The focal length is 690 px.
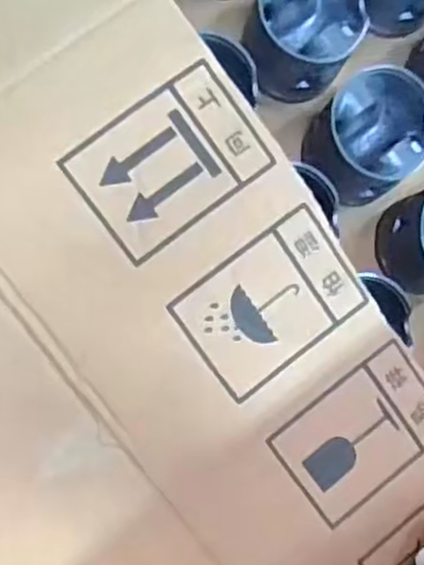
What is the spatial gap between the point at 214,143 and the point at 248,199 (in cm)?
4.6

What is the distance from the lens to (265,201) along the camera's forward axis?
1.722 feet

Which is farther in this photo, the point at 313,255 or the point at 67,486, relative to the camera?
the point at 313,255

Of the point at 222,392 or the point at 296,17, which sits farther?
the point at 296,17

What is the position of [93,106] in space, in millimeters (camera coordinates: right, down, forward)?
(-84, -120, 515)

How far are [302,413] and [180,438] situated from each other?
97mm

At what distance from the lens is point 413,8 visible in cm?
62.8

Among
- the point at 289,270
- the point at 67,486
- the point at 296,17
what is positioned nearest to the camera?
the point at 67,486

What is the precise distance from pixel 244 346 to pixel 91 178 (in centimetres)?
16.2

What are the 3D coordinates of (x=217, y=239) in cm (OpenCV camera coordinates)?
(0.4, -2.9, 51.2)

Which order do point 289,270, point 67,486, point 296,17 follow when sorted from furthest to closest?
point 296,17
point 289,270
point 67,486

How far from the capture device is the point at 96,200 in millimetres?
503

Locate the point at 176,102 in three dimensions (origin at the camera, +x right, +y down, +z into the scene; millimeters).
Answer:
(-25, -125, 523)

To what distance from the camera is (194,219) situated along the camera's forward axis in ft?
1.68

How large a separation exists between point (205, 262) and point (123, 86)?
0.446ft

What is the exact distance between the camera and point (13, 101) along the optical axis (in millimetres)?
512

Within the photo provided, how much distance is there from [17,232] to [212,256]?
13.8 cm

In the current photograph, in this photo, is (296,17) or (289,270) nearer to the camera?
(289,270)

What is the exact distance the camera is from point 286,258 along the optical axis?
523 millimetres

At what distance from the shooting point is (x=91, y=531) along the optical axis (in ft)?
1.55

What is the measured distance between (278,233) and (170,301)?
0.10m

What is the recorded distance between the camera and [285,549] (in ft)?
1.65

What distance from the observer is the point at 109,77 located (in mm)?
522
